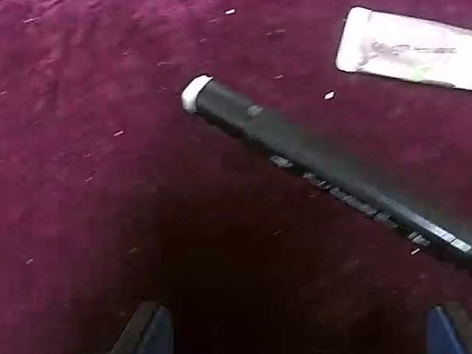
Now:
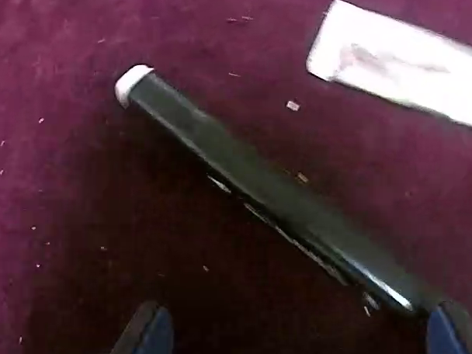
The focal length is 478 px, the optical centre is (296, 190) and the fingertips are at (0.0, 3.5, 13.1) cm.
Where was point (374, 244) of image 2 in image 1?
[413, 194]
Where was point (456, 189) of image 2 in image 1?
out of view
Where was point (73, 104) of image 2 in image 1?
[146, 117]
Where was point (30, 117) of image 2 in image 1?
[109, 132]
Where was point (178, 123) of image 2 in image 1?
[240, 118]
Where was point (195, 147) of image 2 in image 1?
[257, 135]
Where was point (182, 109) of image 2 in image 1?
[241, 107]
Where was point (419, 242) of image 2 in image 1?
[451, 194]
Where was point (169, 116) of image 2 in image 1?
[232, 114]
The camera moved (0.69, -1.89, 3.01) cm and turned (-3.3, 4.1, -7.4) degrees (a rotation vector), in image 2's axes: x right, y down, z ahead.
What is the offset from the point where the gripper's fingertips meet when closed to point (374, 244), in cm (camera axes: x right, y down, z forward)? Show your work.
Match in image 1: (413, 194)
Lens distortion: small
Corrected for the turn = (413, 194) rotated by (3.3, -4.1, 7.4) degrees = (378, 179)
Shift in y = 179 - 244 = -65 px
Pixels from centre = 179 - 190 = -11 px
Depth = (focal length × move down - pixels from centre × move ahead) / shift = (478 × (-1.89) - (-11) × 3.01) / (-65) = (-903.42 - (-33.11)) / (-65) = -870.31 / (-65) = 13.4 cm
Right of the camera = (x - centre x) × depth / focal length = (374 - 296) × 13.4 / 478 = 2.2 cm
Down from the camera = (y - centre y) × depth / focal length = (244 - 190) × 13.4 / 478 = 1.5 cm
From the fingertips = (right, down, depth) - fingertips = (2.2, 1.5, 13.4) - (0.0, 3.5, 13.1) = (2.2, -2.0, 0.3) cm
Is that point where the fingertips would close? maybe
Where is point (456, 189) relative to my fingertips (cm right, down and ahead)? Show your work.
Match in image 1: out of view, so can't triangulate
Estimated depth ≈ 15.8 cm
Right of the camera ≈ 5.5 cm
Down from the camera ≈ 0.0 cm
From the fingertips = (right, down, depth) - fingertips = (5.5, 0.0, 15.8) - (0.0, 3.5, 13.1) = (5.5, -3.5, 2.7) cm
Is that point where the fingertips would close? no
